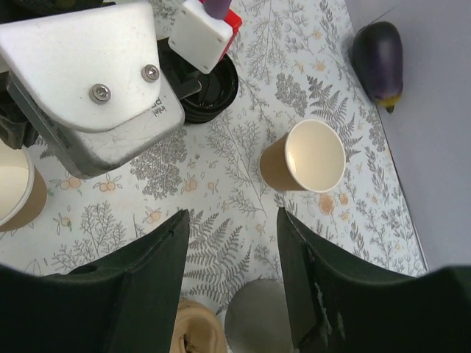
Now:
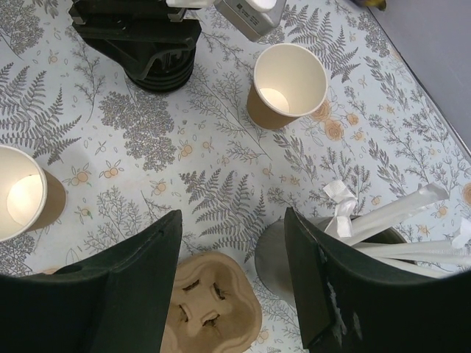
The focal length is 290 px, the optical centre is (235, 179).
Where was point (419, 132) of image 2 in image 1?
[392, 226]
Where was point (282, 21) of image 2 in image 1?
[308, 91]
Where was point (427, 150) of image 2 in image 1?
[395, 244]
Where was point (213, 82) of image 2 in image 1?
[235, 127]
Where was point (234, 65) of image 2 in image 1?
[257, 116]
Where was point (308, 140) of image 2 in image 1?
[303, 207]
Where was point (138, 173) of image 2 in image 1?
[136, 195]
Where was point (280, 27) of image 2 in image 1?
[305, 96]
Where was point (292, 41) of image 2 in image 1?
[312, 112]
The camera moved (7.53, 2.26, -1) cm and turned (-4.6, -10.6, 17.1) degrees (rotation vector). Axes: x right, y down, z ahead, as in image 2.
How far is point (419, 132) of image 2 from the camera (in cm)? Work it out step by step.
Match in image 1: (392, 226)
Lens distortion: small
With the camera's turn undone = (392, 226) rotated by (4.6, 10.6, -17.1) degrees = (473, 144)
Parallax in x = 473 - 419 = 54 px
Pixels from centre = 473 - 235 = 238 px
Depth = (focal length * move right - pixels from centre * move ahead) / parallax = (290 * 7.53 - 238 * (-1)) / 54 = (2183.7 - (-238)) / 54 = 2421.7 / 54 = 44.8 cm
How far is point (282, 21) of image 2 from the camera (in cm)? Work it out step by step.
Match in image 1: (308, 91)
Lens distortion: small
With the camera's turn undone = (308, 91) rotated by (4.6, 10.6, -17.1) degrees = (335, 31)
Parallax in x = 335 - 282 = 53 px
Pixels from centre = 335 - 235 = 100 px
Depth = (focal length * move right - pixels from centre * move ahead) / parallax = (290 * 7.53 - 100 * (-1)) / 53 = (2183.7 - (-100)) / 53 = 2283.7 / 53 = 43.1 cm
